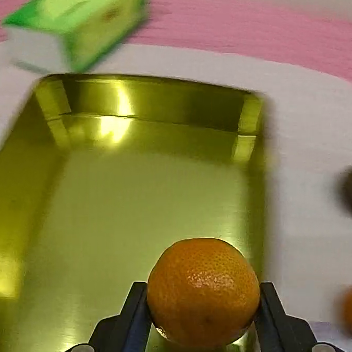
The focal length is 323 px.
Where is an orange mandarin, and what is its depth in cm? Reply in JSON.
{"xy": [204, 290], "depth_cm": 9.9}
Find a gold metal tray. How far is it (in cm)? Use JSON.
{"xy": [38, 219], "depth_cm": 21.4}
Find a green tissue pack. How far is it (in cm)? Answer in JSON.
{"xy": [80, 16], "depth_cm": 23.7}
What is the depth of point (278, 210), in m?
0.232
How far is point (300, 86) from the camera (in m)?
0.291
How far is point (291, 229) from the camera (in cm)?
22.6
